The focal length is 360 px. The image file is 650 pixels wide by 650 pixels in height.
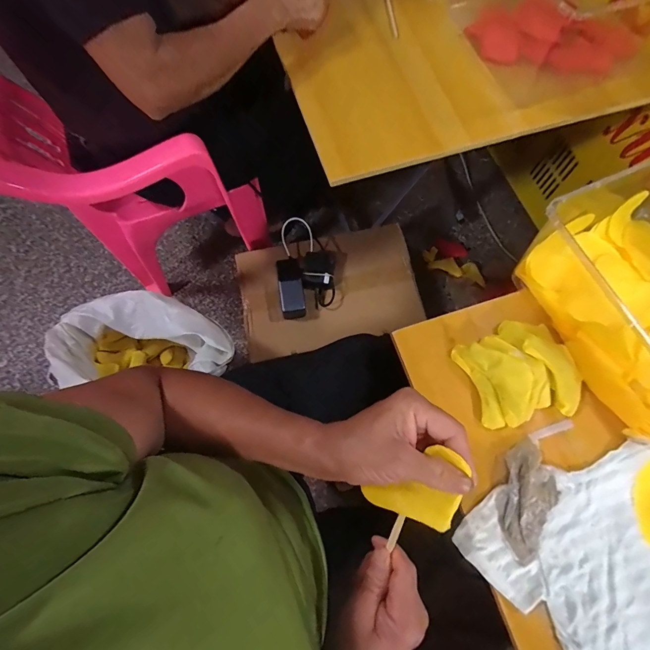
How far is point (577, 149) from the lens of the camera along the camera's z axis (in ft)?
2.862

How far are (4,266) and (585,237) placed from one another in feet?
4.740

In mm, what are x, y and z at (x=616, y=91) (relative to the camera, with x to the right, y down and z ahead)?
(477, -383, 588)

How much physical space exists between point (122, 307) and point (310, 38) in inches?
22.63

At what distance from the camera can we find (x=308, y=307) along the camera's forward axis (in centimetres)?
83.5

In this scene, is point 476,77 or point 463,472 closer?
point 463,472

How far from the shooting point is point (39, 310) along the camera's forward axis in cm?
102.9

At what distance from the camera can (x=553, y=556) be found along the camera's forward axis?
404 millimetres

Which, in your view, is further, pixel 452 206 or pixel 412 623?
pixel 452 206

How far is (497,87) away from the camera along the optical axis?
0.587m

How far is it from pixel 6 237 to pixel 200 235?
66.2 centimetres

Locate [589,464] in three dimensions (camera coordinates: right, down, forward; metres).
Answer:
(0.321, 0.170, 0.436)

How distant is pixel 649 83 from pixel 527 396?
23.04 inches

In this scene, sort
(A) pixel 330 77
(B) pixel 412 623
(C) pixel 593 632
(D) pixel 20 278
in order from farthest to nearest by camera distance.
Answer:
(D) pixel 20 278 > (A) pixel 330 77 > (C) pixel 593 632 > (B) pixel 412 623

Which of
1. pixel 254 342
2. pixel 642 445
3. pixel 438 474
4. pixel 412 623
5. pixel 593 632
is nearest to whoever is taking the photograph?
pixel 438 474

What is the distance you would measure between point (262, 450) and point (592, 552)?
0.400 metres

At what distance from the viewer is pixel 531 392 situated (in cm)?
43.8

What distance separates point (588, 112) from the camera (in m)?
0.579

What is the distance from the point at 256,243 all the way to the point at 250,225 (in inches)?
2.83

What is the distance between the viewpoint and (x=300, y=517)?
0.393 metres

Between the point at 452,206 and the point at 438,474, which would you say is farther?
the point at 452,206

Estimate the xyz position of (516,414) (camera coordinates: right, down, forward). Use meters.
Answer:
(0.233, 0.109, 0.435)

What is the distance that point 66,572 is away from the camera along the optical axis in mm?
164
